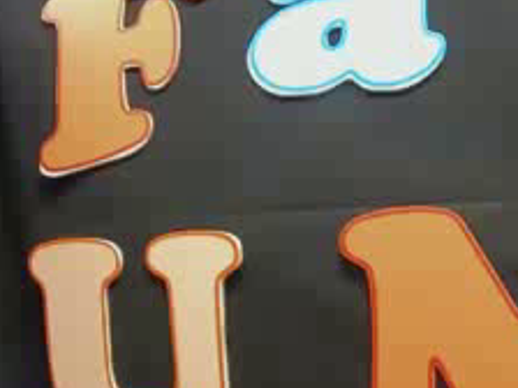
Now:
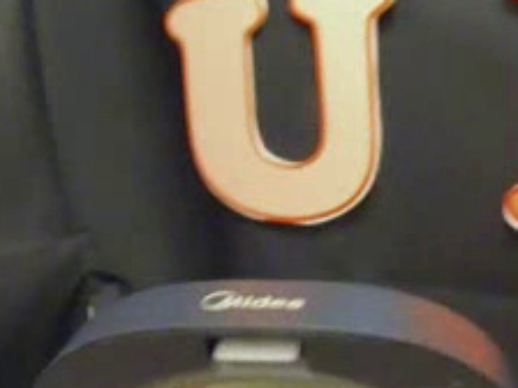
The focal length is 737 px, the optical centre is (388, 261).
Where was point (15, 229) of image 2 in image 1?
out of view
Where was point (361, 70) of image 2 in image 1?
[211, 328]
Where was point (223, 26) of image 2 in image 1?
[82, 275]
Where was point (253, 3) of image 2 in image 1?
[110, 255]
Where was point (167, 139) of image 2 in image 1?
[30, 376]
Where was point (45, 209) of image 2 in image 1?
out of view
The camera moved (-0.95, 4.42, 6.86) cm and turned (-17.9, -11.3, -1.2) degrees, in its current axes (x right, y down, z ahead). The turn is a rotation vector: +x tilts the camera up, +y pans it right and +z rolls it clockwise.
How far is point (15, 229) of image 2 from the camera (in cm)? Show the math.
Match in image 1: out of view, so can't triangulate
Estimated depth ~ 92.8 cm
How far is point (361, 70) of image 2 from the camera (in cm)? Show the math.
Match in image 1: (211, 328)
Lens distortion: too large to triangulate
Estimated depth ~ 73.0 cm
